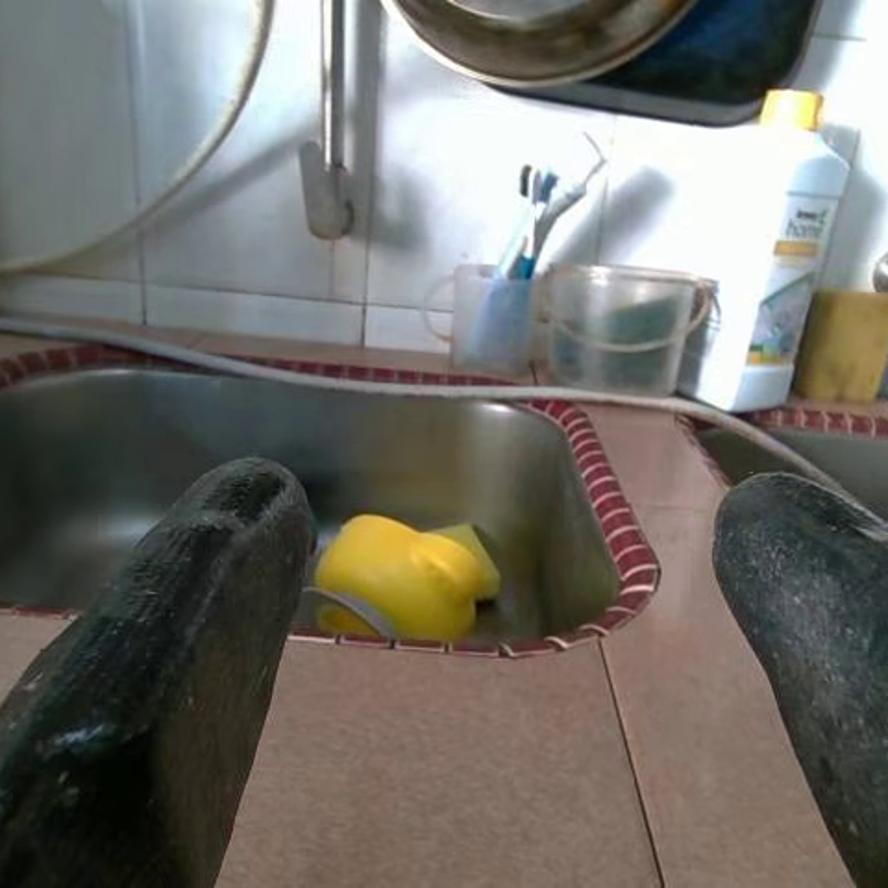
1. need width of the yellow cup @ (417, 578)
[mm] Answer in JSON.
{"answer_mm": 54}
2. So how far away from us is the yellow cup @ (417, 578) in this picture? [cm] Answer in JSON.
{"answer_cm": 43.6}
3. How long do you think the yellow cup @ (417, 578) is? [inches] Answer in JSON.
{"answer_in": 4.0}
